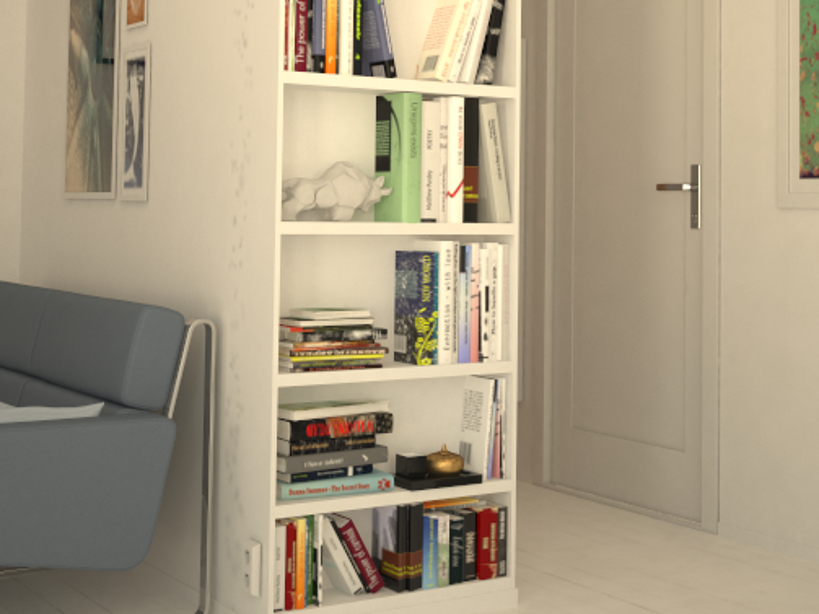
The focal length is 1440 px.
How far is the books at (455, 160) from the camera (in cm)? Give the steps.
Opposite edges: (455, 96), (455, 223)
Physical size ~ 33.2 cm
Size in the image = 223 - 96 = 127 px
Distance = focal length * physical size / size in the image = 1440 * 33.2 / 127 = 376.4 cm
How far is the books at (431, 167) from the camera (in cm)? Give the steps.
Opposite edges: (435, 98), (433, 222)
Physical size ~ 31.9 cm
Size in the image = sqrt((435 - 433)**2 + (222 - 98)**2) = 124 px
Distance = focal length * physical size / size in the image = 1440 * 31.9 / 124 = 370.5 cm
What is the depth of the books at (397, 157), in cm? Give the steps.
Opposite edges: (397, 92), (397, 222)
Physical size ~ 33.1 cm
Size in the image = 222 - 92 = 130 px
Distance = focal length * physical size / size in the image = 1440 * 33.1 / 130 = 366.6 cm
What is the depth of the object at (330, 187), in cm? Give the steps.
Opposite edges: (282, 190), (391, 192)
Physical size ~ 26.8 cm
Size in the image = sqrt((391 - 282)**2 + (192 - 190)**2) = 109 px
Distance = focal length * physical size / size in the image = 1440 * 26.8 / 109 = 354.1 cm
